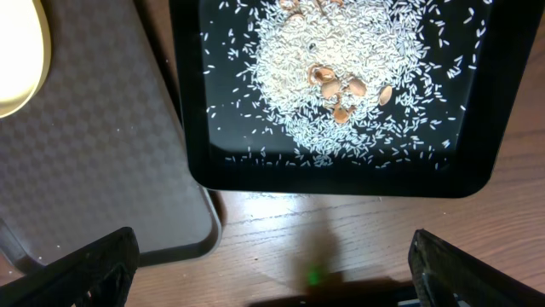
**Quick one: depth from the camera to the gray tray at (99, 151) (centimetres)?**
30.6cm

